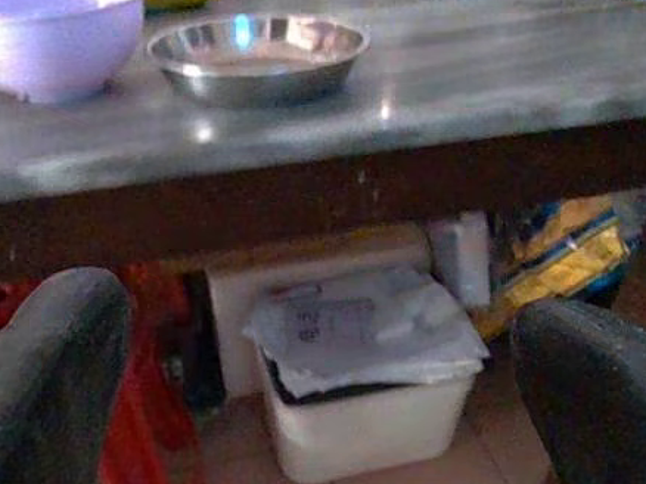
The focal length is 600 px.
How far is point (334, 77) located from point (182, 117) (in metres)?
0.10

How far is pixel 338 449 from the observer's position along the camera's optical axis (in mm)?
920

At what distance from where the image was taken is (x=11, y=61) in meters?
0.37

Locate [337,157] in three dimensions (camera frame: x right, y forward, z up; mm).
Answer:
(9, 381, 53)

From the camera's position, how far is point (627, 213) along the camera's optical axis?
86.0cm

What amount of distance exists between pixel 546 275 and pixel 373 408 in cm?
32.6

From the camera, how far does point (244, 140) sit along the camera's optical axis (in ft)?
1.16

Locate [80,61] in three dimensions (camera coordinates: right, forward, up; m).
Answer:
(-0.155, 0.377, 0.115)

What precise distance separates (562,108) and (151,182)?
265 millimetres

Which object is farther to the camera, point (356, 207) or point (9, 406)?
point (356, 207)

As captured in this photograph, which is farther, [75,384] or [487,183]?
[487,183]

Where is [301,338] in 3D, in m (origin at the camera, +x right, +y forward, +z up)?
(-0.031, 0.864, -0.141)

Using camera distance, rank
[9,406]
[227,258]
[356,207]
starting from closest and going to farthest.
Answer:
[9,406] < [356,207] < [227,258]

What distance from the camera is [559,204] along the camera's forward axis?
90.1 cm

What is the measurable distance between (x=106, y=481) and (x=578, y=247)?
2.268 feet

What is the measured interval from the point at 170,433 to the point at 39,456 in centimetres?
93.2

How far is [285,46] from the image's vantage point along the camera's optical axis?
1.525ft

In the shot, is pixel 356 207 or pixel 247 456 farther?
pixel 247 456

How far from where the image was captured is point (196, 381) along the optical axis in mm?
1067

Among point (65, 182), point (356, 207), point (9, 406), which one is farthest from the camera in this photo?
point (356, 207)

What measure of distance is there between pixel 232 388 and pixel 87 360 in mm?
1025

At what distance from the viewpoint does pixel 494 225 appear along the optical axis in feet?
3.39

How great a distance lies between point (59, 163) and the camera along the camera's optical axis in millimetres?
328
